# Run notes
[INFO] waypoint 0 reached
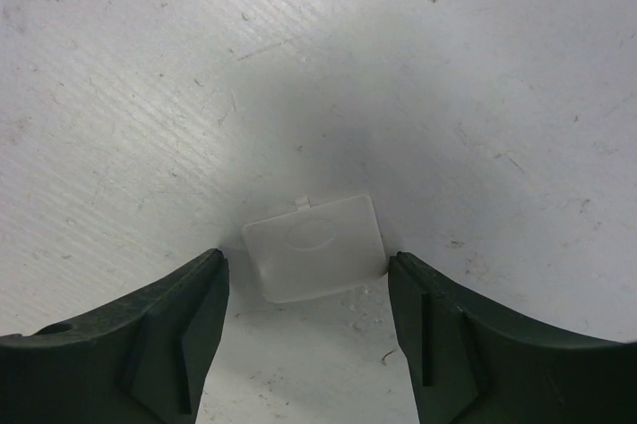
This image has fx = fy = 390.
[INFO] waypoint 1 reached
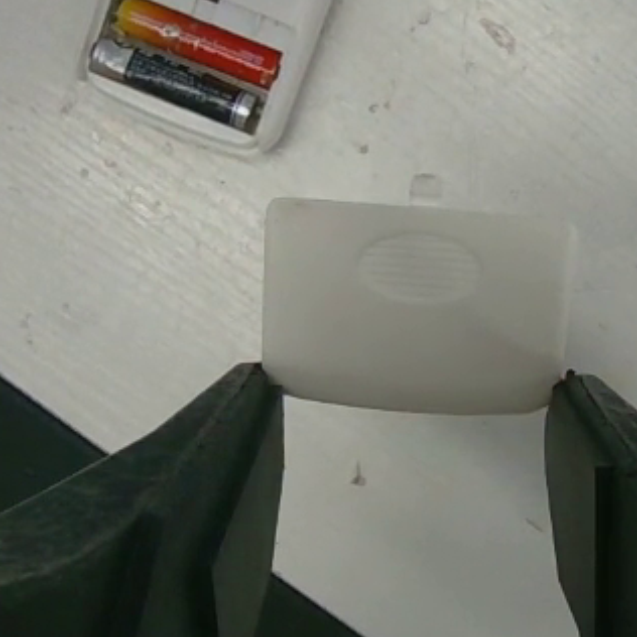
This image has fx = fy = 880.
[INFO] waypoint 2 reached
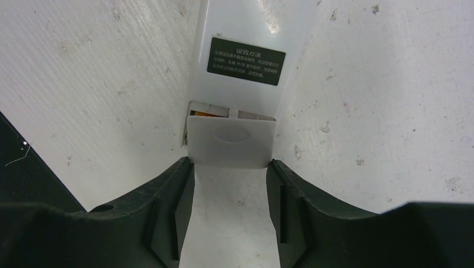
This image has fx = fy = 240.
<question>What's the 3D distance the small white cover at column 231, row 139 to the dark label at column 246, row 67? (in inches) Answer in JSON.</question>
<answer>{"estimate_in": 1.6}</answer>
